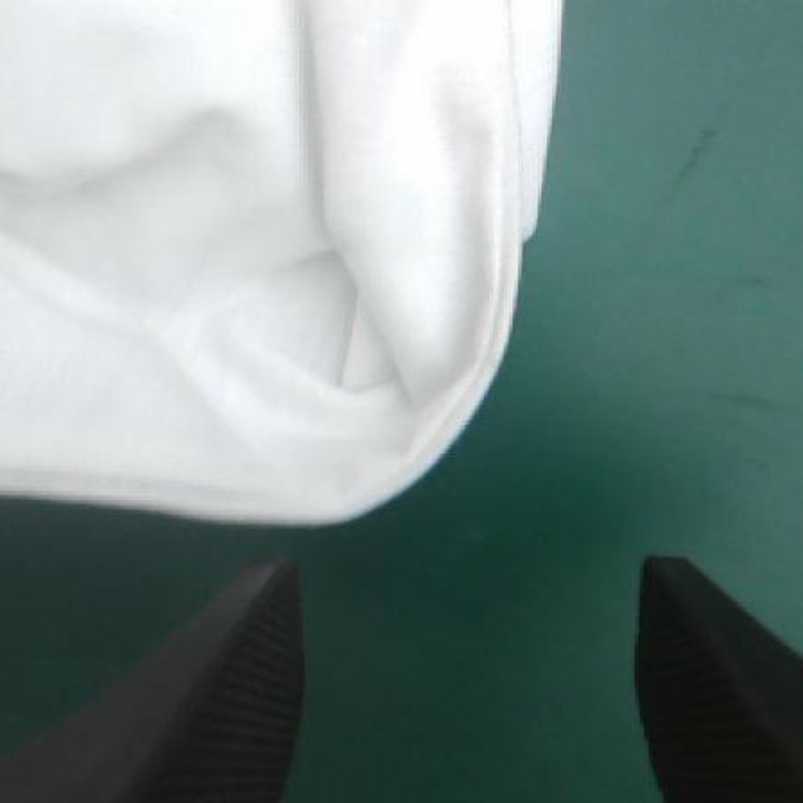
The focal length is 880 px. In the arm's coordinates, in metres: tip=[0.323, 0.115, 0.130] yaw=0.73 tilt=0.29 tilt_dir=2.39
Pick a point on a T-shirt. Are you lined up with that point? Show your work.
T-shirt: at (189, 251)
Going straight down, the gripper lands at: (466, 536)
Gap right in the picture ~ -0.052 m
Gap up in the picture ~ 0.053 m
Picture right, in the arm's axes = (cos(yaw), sin(yaw)) = (cos(0.73), sin(0.73)) = (0.745, 0.667)
Picture up, in the arm's axes = (-sin(yaw), cos(yaw)) = (-0.667, 0.745)
Move = gap right * picture right + gap up * picture up = -0.052 * (0.745, 0.667) + 0.053 * (-0.667, 0.745) = (-0.074, 0.005) m
Goal = tip + move = (0.323, 0.115) + (-0.074, 0.005) = (0.249, 0.120) m
Length of the move = sqrt((-0.074)**2 + 0.005**2) = 0.074 m
Lined up (within 0.02 m)? 0.074 >= 0.02, so no
